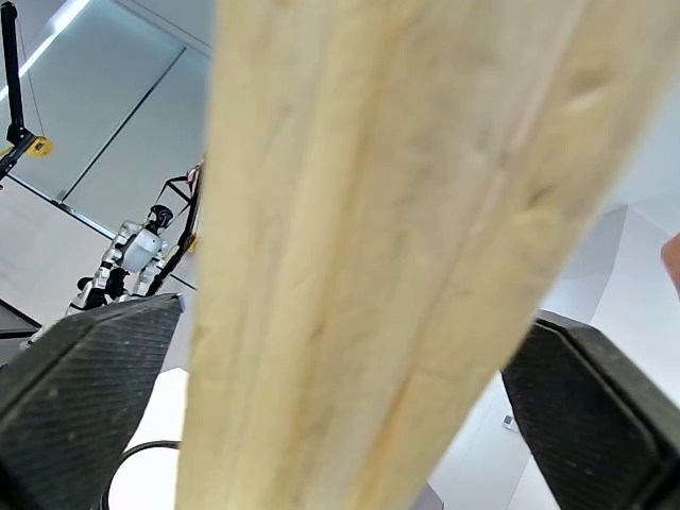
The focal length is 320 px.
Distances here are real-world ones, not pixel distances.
Q: How far off is the spot at pixel column 150, row 358 from the spot at pixel column 530, row 369?
A: 94 mm
Q: Camera distance of the spot at pixel column 66, row 335?
A: 61 mm
Q: Say the depth of the spot at pixel column 125, row 424.
A: 75 mm
Q: Work out how far the spot at pixel column 150, row 358 is from the camera's viewpoint.
A: 84 mm
Q: what depth is the spot at pixel column 568, row 440 at
A: 65 mm
Q: depth of the spot at pixel column 530, row 369
A: 76 mm
Q: How far away from the viewer does the spot at pixel column 583, row 354 sit?
A: 62 mm
Q: Is the spot at pixel column 111, row 379 at less than 32 mm from the camera?
A: no
